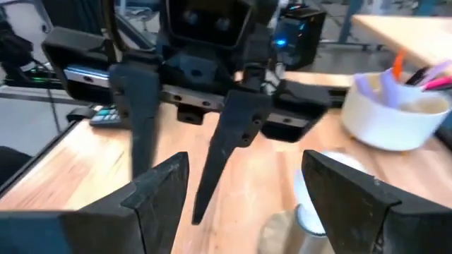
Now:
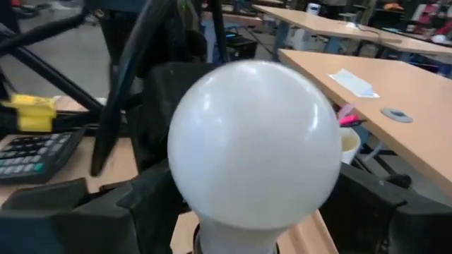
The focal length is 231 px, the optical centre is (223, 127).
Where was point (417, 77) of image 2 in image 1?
out of view
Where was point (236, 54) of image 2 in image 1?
[300, 27]
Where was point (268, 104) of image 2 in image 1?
moved
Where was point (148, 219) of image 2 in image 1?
on the gripper
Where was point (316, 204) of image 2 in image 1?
moved
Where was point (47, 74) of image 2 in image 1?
[136, 38]
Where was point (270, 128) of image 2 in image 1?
moved
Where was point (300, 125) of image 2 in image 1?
moved
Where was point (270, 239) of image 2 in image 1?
moved
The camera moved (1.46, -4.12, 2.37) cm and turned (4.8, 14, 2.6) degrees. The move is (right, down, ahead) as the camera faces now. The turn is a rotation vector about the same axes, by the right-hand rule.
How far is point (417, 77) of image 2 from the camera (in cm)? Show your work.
In image 1: out of view, so can't triangulate
Estimated depth ≈ 100.1 cm
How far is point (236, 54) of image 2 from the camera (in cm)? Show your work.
In image 1: (300, 27)
Lens distortion: small
With the camera's turn undone = (300, 27) rotated by (-4.8, -14, -2.6) degrees = (236, 51)
Disparity in y = 51 − 54 = -3 px, too small to triangulate
Estimated depth ≈ 244.8 cm
